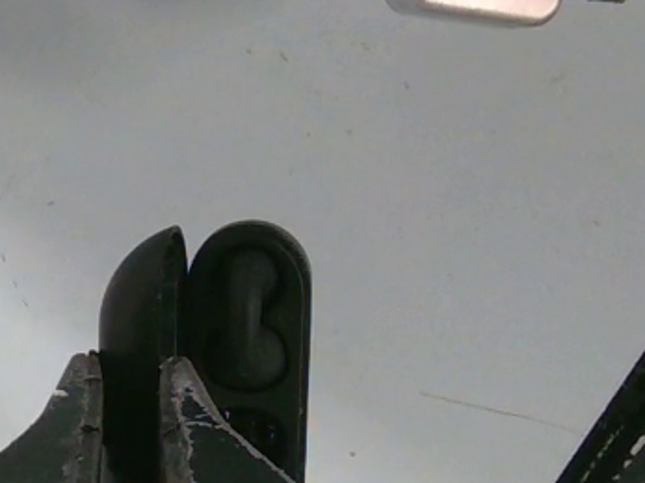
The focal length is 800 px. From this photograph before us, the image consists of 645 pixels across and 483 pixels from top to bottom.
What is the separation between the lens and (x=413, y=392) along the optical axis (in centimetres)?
40.6

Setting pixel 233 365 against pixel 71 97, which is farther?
pixel 71 97

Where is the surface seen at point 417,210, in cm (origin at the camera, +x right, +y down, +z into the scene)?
(4.4, -1.5, 41.2)

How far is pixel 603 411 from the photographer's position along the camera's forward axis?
0.41 meters

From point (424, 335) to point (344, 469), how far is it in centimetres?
7.6

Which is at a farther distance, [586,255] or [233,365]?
[586,255]

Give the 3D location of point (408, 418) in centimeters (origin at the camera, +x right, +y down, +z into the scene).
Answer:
(4.0, 8.7, 40.5)

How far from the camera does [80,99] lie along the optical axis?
0.41 metres

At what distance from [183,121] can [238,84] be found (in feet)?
0.11

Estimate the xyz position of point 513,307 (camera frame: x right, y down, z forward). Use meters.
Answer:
(0.088, 0.032, 0.410)

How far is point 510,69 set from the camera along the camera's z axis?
0.42 m

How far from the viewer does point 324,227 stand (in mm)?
410

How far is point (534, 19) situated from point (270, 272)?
0.394ft

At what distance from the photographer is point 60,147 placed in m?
0.41

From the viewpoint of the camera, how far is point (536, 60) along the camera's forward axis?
1.375ft

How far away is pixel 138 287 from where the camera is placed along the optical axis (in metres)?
0.14

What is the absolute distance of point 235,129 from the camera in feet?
1.35

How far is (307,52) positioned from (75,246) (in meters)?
0.15

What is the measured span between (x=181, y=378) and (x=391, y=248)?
29.0 centimetres

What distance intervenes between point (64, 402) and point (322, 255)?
11.82 inches

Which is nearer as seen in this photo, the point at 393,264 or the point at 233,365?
the point at 233,365
